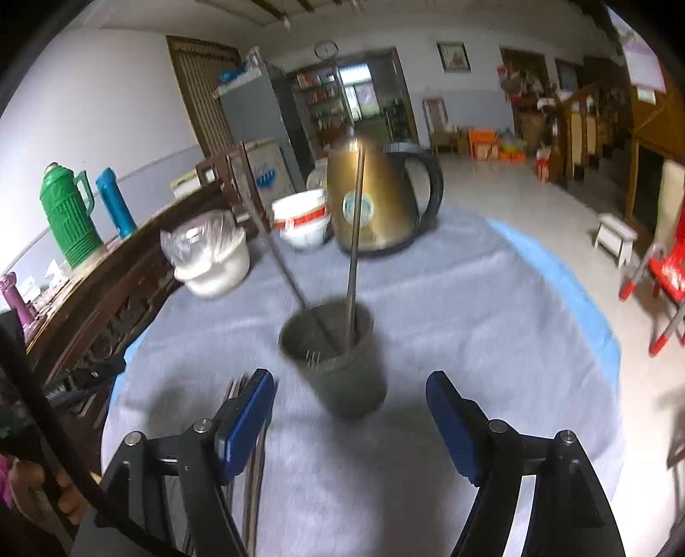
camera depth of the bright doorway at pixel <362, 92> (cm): 346.8
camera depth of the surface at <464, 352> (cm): 27.0
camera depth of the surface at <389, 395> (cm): 25.6
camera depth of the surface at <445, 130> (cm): 336.3
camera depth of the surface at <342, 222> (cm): 43.7
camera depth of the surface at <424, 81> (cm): 297.9
